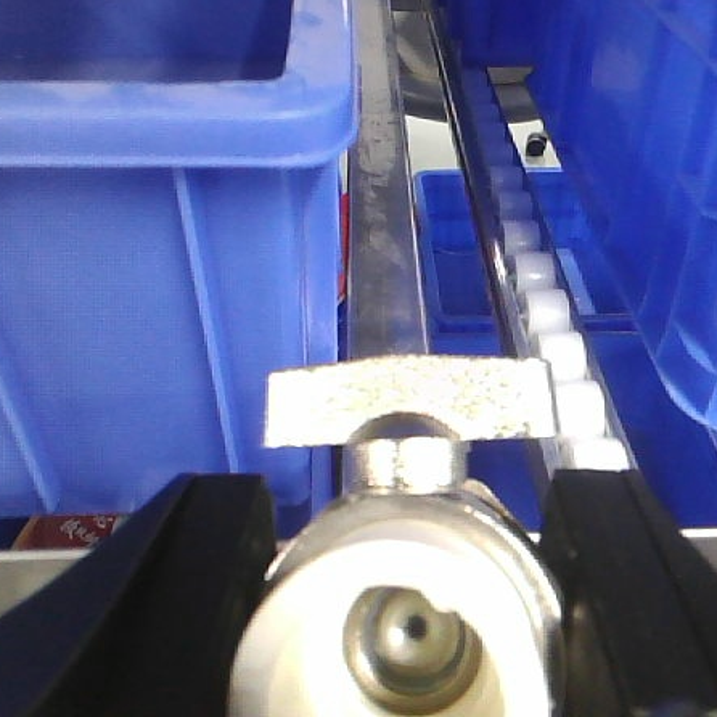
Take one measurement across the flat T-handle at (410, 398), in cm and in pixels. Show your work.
Real size ≈ 3.8 cm
Edge pixels: (266, 404), (550, 393)
Size in the image = sqrt((550 - 266)^2 + (404 - 393)^2) = 284 px
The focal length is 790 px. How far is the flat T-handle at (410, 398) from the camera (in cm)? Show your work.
Depth = focal length * real size / size in the image = 790 * 3.8 / 284 = 10.6 cm
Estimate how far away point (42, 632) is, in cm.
7.2
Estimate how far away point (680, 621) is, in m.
0.077
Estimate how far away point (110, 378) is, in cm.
25.1
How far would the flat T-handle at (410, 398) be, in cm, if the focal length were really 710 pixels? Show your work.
Depth = focal length * real size / size in the image = 710 * 3.8 / 284 = 9.5 cm
